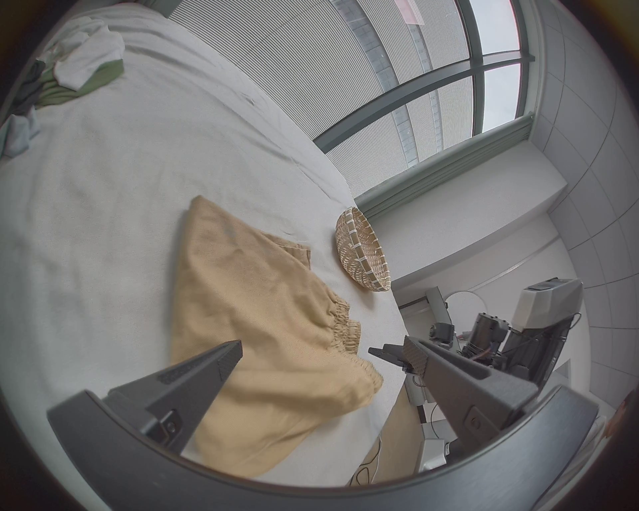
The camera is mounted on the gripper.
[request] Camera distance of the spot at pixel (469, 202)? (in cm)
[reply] Around 143.1cm
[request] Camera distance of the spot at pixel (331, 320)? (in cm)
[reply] Around 23.4cm
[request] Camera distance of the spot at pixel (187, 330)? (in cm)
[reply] Around 9.3cm
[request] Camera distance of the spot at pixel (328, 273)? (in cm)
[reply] Around 36.5cm
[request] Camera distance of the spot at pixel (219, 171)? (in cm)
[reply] Around 22.3cm
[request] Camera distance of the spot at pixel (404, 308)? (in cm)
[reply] Around 208.9cm
